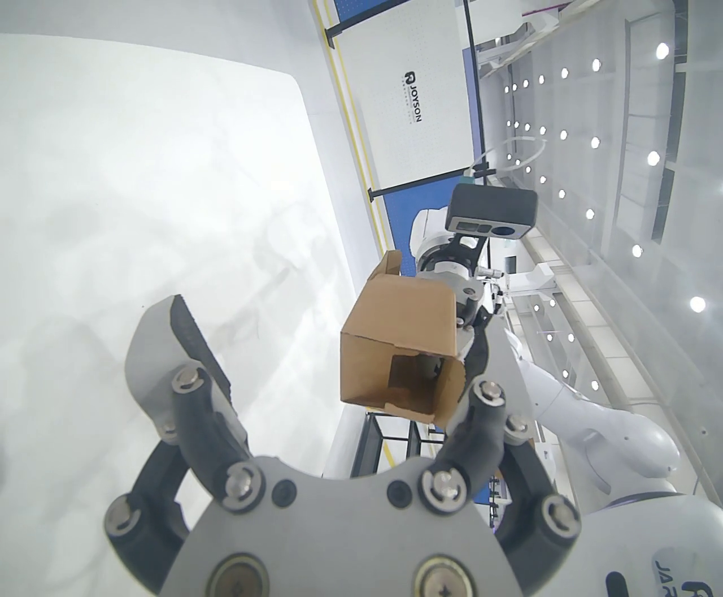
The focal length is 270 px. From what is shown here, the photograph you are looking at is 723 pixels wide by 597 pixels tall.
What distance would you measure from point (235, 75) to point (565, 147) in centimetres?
677.5

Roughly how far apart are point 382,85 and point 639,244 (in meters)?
4.497

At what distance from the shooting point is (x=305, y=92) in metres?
1.826

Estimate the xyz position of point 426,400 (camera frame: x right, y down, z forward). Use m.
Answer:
(0.065, 0.078, 0.217)

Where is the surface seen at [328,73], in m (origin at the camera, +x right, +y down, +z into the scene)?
(-0.148, -1.995, 2.260)

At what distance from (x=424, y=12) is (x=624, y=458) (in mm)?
3115

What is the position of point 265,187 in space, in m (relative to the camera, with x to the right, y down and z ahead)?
(-0.110, -0.160, 0.370)

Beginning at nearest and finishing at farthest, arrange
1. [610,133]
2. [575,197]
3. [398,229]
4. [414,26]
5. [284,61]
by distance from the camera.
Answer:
[284,61] → [414,26] → [398,229] → [610,133] → [575,197]

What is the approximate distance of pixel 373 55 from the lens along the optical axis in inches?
91.37

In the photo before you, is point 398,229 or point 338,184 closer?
point 338,184

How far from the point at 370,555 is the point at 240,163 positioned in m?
0.378

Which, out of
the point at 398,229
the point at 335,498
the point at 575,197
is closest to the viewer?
the point at 335,498

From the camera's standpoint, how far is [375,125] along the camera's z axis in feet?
8.570

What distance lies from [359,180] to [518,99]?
16.992 ft

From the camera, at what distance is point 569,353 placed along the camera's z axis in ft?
16.258

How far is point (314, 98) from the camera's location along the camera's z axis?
6.408 feet

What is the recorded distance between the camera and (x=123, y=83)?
199mm

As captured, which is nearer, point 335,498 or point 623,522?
point 335,498

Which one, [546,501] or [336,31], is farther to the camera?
[336,31]

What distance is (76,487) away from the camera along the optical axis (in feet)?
0.508

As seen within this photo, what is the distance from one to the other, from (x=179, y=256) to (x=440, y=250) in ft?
0.899

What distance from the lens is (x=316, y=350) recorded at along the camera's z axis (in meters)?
0.477

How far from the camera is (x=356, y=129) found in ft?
8.724
